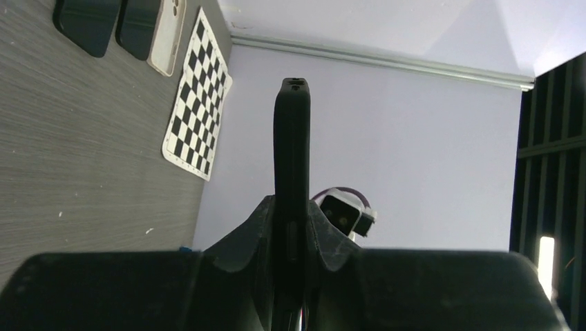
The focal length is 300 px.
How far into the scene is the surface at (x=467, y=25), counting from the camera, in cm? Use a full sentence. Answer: The depth of the surface at (x=467, y=25) is 72.0 cm.
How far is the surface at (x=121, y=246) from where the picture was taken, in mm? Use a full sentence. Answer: The depth of the surface at (x=121, y=246) is 482 mm.
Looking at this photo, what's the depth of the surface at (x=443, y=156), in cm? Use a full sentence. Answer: The distance between the lens and the surface at (x=443, y=156) is 91.4 cm.
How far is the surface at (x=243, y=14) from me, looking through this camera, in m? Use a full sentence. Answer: From the viewpoint of this photo, the surface at (x=243, y=14) is 0.804 m away.
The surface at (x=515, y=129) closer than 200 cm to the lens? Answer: yes
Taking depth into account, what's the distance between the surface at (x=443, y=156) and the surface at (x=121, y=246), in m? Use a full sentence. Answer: Going straight from the surface at (x=443, y=156) to the surface at (x=121, y=246) covers 0.875 m.
